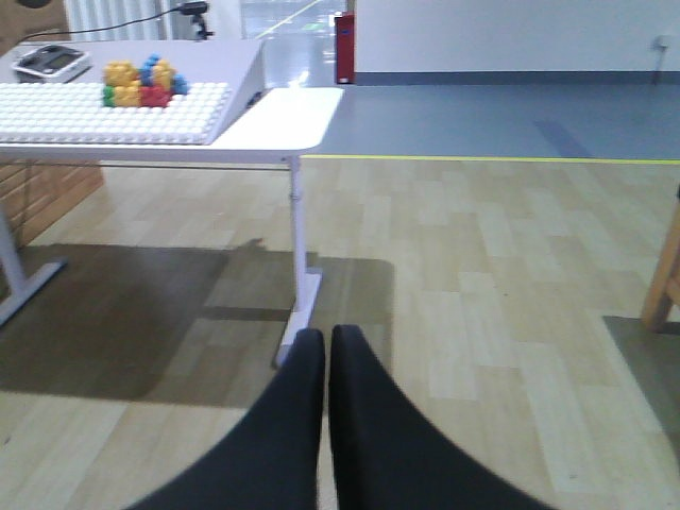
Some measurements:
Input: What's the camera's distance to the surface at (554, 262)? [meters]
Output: 1.925 meters
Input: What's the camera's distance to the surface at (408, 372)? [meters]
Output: 1.431 meters
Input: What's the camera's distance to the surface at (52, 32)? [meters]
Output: 2.257 meters
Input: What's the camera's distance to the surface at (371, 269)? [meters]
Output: 1.918 meters
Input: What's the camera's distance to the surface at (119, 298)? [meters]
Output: 1.784 meters
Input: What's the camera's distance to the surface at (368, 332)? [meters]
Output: 1.589 meters
